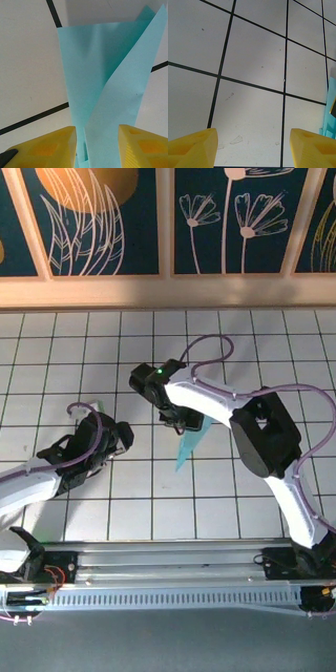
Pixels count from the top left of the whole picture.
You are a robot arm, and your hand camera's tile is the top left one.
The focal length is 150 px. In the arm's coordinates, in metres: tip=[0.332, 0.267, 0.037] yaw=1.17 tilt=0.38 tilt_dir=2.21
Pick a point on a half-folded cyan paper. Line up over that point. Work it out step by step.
Half-folded cyan paper: pixel (97, 69)
Where the gripper would land: (90, 119)
Gap right in the picture ≈ 0.006 m
Gap up in the picture ≈ 0.039 m
Picture right, in the arm's axes = (cos(yaw), sin(yaw)) = (cos(1.17), sin(1.17)) = (0.390, 0.921)
Picture up, in the arm's axes = (-sin(yaw), cos(yaw)) = (-0.921, 0.390)
Move = gap right * picture right + gap up * picture up = 0.006 * (0.390, 0.921) + 0.039 * (-0.921, 0.390) = (-0.034, 0.021) m
New position = tip + move = (0.332, 0.267) + (-0.034, 0.021) = (0.298, 0.288) m
Length of the move = sqrt((-0.034)^2 + 0.021^2) = 0.040 m
Lined up before the move (within 0.02 m)? 0.040 >= 0.02, so no
